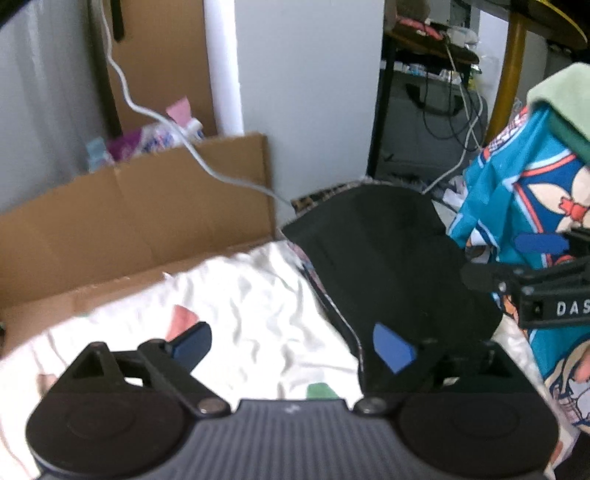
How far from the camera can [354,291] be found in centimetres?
29.9

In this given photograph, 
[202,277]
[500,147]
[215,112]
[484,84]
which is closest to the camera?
[500,147]

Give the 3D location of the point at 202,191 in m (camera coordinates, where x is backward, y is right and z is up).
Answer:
(-0.402, -0.142, 0.105)

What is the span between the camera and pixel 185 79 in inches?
19.90

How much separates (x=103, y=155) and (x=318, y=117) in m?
0.391

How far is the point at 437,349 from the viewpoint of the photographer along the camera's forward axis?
0.085 metres

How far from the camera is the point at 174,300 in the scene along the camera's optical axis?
40.3 centimetres

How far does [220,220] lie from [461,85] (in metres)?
0.720

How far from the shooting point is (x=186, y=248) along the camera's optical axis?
1.501ft

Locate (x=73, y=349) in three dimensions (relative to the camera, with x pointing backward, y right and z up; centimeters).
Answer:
(-32.7, -36.7, -15.1)

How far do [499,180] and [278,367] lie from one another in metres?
0.391

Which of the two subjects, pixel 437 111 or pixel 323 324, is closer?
pixel 323 324

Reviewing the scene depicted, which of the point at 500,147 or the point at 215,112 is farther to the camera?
the point at 215,112

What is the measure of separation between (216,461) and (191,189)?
1.344 ft

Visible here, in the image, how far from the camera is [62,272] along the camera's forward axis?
15.13 inches

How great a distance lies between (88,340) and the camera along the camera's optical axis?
1.128ft

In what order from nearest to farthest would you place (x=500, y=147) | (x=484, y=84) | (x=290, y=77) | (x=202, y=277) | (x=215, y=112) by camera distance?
(x=500, y=147) → (x=290, y=77) → (x=202, y=277) → (x=215, y=112) → (x=484, y=84)

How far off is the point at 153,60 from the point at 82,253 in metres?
0.450

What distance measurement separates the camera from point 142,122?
540mm

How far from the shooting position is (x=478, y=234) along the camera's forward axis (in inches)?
13.70

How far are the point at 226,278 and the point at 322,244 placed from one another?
0.552ft

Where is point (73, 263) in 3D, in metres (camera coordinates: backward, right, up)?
(-0.386, -0.408, -0.008)

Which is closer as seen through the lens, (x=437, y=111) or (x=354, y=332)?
(x=354, y=332)
